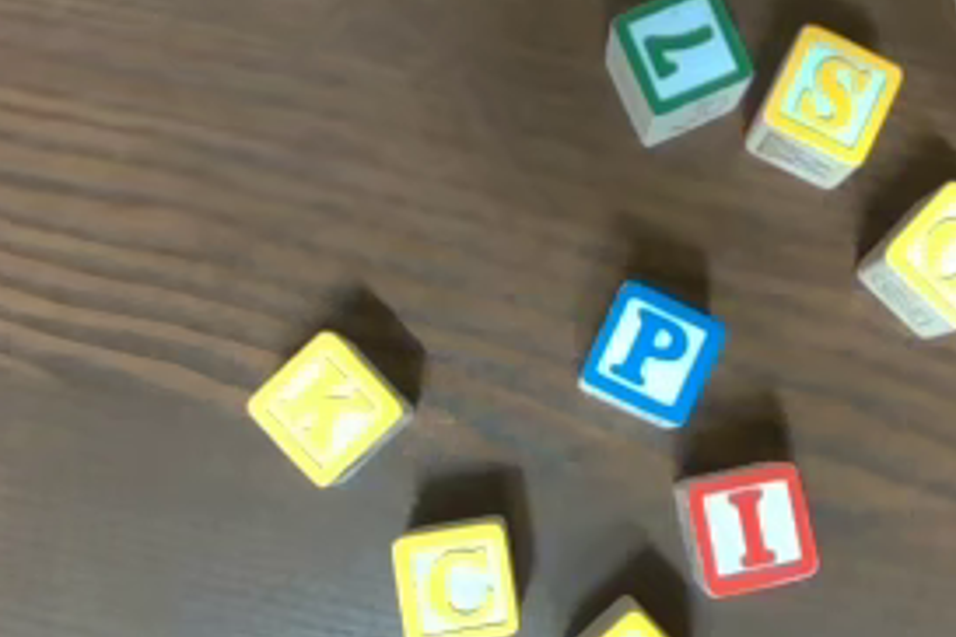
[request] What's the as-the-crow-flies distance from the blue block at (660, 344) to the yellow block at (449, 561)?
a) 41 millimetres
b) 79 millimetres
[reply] b)
